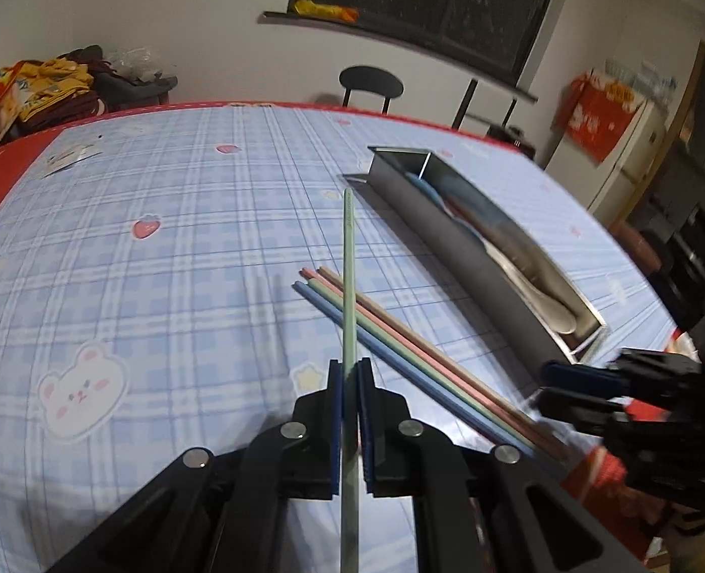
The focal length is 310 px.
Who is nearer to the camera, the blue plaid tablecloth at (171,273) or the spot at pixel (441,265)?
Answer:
I'd say the blue plaid tablecloth at (171,273).
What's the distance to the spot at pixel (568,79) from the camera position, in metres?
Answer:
About 1.304 m from the camera.
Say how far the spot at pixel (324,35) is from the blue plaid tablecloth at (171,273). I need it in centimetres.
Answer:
Approximately 123.1 cm.
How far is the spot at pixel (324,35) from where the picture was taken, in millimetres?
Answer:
About 925 mm from the camera.
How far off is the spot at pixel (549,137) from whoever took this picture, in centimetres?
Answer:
Roughly 166.8 cm.
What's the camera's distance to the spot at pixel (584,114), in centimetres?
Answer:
The depth is 129.3 cm.
